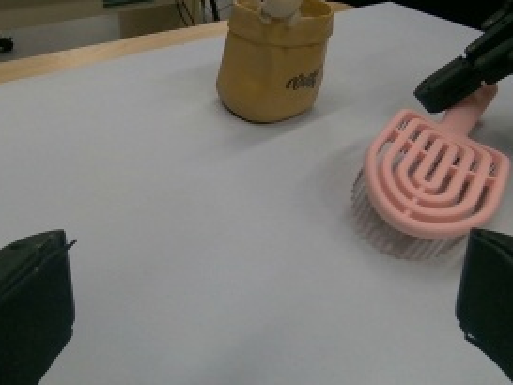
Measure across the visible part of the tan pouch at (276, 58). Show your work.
Physical size ≈ 7.5 cm
Endpoints: (225, 48), (322, 67)
Size in pixels = √((322 - 225)² + (67 - 48)²) = 99 px
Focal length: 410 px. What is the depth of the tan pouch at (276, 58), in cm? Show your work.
Distance = focal length · physical size / size in pixels = 410 · 7.5 / 99 = 31.1 cm
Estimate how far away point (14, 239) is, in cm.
21.2
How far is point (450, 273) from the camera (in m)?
0.22
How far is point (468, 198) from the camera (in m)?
0.22
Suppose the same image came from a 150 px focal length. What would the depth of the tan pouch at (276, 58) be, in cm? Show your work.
Distance = focal length · physical size / size in pixels = 150 · 7.5 / 99 = 11.4 cm
